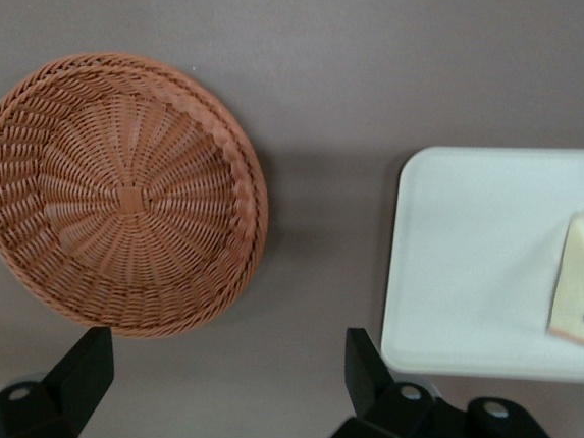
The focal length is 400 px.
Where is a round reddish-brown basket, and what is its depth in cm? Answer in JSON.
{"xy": [121, 185], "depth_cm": 42.6}
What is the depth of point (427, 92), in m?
0.388
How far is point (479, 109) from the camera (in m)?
0.389
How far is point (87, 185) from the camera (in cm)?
42.9
